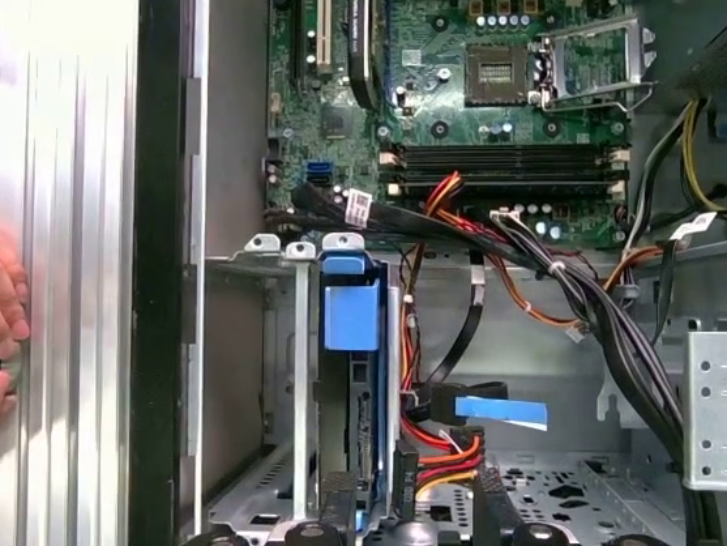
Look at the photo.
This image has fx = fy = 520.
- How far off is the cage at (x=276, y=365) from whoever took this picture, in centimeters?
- around 36.9 centimeters
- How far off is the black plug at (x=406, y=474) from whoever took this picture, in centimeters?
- around 17.8 centimeters
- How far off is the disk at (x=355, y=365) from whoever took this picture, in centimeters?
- around 21.6 centimeters
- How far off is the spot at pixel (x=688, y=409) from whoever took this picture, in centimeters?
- around 19.3 centimeters
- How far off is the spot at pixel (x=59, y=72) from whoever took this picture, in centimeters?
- around 40.8 centimeters
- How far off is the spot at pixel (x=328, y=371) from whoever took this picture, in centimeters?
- around 21.6 centimeters
